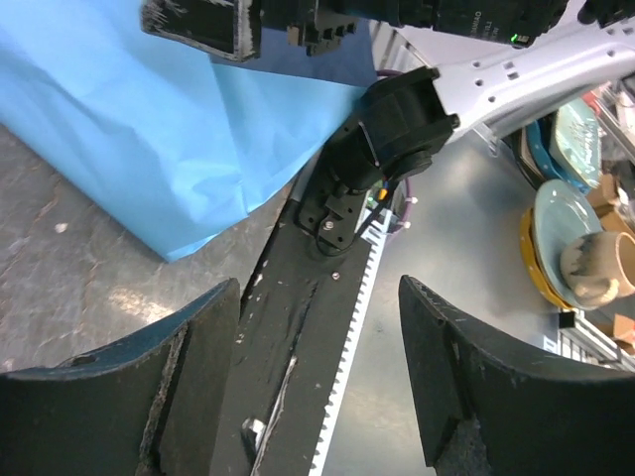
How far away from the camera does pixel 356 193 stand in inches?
17.54

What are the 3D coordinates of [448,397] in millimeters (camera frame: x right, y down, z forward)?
(30, 38, 92)

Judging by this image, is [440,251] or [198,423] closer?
[198,423]

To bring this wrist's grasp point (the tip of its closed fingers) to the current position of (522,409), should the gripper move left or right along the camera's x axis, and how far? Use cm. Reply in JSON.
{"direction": "right", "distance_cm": 3.2}

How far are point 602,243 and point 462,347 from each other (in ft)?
2.01

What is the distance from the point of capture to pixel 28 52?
9.86 inches

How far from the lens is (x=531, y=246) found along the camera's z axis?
61.6cm

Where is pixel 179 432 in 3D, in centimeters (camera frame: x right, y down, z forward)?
(-3.4, 4.5, 9.0)

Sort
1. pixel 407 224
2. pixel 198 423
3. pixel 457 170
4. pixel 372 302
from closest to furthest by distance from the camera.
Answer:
pixel 198 423, pixel 372 302, pixel 407 224, pixel 457 170

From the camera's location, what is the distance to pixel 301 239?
40.5 cm

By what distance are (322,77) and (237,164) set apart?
250 millimetres

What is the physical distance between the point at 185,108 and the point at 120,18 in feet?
0.25

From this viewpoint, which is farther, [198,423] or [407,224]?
[407,224]

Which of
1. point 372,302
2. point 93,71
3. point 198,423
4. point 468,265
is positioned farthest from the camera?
point 468,265

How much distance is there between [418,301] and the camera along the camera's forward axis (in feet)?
0.40

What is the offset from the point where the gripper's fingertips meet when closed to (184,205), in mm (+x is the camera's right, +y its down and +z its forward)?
(-99, -43, 131)

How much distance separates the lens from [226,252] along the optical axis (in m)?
0.36

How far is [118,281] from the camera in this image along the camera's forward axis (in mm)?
301

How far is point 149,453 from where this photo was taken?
76 millimetres

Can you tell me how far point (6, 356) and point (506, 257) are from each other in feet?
2.01

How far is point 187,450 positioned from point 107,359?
34mm

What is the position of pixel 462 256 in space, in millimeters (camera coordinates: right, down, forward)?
(198, 24, 549)

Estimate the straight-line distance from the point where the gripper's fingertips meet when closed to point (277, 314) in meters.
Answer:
0.23

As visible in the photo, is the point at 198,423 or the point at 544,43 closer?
the point at 198,423

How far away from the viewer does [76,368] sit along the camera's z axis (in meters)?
0.07

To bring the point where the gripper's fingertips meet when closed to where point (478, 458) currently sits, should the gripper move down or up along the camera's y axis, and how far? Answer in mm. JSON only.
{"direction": "down", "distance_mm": 25}

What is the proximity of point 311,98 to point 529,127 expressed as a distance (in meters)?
0.51
